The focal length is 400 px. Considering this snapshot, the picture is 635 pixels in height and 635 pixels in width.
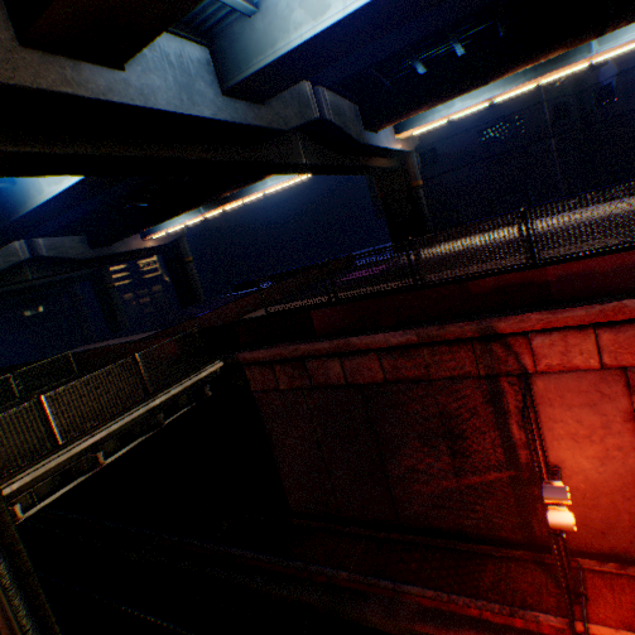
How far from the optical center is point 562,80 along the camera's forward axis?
114ft

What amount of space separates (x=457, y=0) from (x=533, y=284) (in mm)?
12229

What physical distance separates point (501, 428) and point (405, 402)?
2359mm

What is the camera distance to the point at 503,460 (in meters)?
10.3

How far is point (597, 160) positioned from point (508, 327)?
1403 inches

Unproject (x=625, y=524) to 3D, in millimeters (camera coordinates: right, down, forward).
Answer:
(6865, 4594, 9425)

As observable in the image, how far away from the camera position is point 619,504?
9343mm

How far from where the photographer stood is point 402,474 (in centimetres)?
1183

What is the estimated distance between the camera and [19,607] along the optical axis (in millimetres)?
6426

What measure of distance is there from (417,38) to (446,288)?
11638 mm

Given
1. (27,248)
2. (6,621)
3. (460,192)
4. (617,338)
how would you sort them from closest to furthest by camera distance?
1. (6,621)
2. (617,338)
3. (27,248)
4. (460,192)

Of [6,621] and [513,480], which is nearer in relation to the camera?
[6,621]

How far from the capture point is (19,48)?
22.3 ft

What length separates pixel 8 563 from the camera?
6405mm

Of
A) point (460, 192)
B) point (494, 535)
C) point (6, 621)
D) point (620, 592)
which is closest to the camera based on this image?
point (6, 621)

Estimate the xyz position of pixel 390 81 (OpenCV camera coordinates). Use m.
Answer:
(3.57, -11.61, 19.36)

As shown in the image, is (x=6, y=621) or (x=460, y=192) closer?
(x=6, y=621)

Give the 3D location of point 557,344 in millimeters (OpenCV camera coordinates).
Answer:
(5155, 547, 8869)

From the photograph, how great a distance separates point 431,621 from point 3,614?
8506mm

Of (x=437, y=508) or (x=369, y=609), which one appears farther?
(x=437, y=508)

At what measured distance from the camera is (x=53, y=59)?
7296 millimetres

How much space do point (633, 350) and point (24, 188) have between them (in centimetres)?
2212

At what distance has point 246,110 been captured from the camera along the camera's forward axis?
1226 cm
